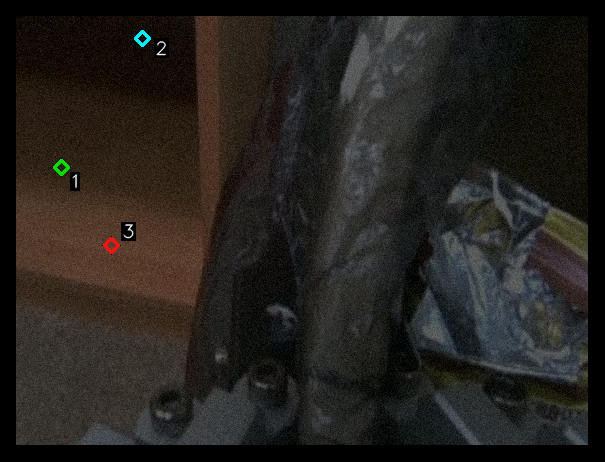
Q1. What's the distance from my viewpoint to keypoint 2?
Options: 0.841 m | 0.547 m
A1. 0.547 m

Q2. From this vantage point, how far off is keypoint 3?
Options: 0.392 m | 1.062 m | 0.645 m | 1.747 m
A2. 0.392 m

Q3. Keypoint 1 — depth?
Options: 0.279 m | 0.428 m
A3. 0.428 m

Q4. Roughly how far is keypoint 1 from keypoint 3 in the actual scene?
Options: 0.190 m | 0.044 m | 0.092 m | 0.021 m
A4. 0.092 m

